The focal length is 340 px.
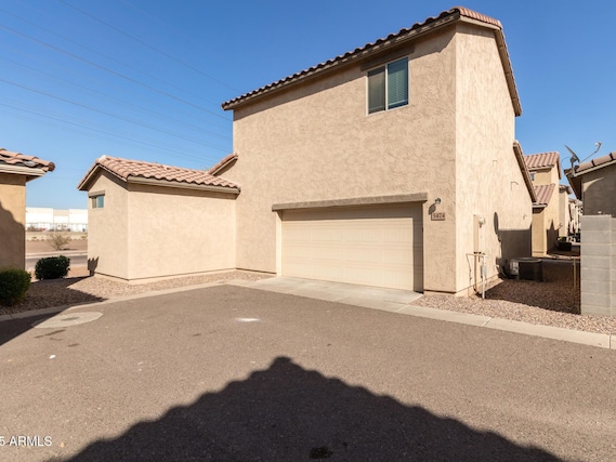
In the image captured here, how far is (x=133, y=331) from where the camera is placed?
657 centimetres

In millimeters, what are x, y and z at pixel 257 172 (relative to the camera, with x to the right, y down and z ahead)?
(-2106, -2451, 14248)

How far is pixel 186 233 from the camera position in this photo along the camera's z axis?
13.3 meters

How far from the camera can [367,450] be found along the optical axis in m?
2.93

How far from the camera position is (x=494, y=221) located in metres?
11.5

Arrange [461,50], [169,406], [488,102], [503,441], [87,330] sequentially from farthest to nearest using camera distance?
1. [488,102]
2. [461,50]
3. [87,330]
4. [169,406]
5. [503,441]

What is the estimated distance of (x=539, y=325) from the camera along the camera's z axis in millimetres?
6389

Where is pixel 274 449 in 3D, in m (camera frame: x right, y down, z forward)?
(-0.29, 1.93, 2.99)

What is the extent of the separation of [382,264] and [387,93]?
5238 mm

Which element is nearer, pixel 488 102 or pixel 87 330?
pixel 87 330

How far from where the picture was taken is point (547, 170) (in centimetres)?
2790

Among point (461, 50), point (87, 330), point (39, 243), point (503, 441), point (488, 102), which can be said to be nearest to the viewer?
point (503, 441)

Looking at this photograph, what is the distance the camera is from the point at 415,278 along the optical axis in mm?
9761

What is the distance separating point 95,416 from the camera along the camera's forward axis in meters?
3.61

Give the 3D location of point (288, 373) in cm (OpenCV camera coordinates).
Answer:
(-25, 191, 454)

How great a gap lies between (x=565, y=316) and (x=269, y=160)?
1085 centimetres

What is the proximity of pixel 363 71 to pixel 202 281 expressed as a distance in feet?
30.1

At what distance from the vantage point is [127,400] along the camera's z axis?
3.91 meters

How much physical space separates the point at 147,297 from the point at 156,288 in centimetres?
137

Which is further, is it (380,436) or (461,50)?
(461,50)

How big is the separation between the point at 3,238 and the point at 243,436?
968cm

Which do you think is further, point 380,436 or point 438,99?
point 438,99

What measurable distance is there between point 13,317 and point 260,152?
9.43m
